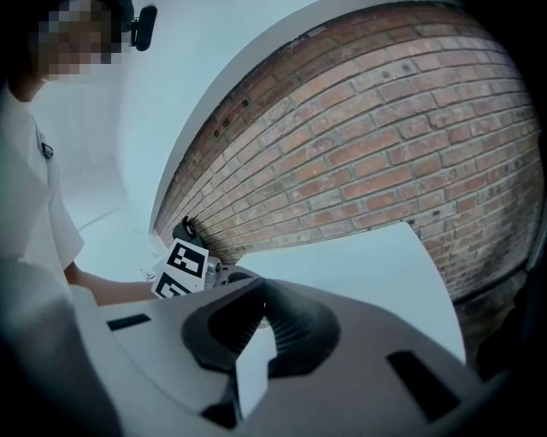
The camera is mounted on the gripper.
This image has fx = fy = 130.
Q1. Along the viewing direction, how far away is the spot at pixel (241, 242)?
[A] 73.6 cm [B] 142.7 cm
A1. [A] 73.6 cm

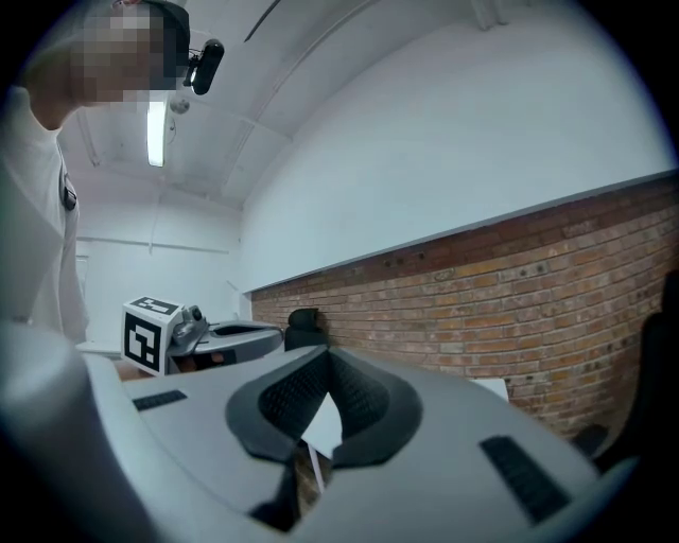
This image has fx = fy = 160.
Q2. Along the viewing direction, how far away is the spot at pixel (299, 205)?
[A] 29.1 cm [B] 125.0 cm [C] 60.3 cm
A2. [B] 125.0 cm

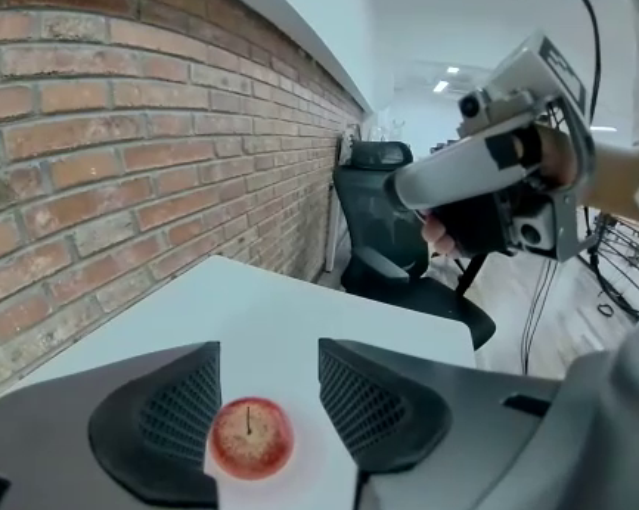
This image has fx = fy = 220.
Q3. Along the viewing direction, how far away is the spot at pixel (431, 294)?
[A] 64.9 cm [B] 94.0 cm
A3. [B] 94.0 cm

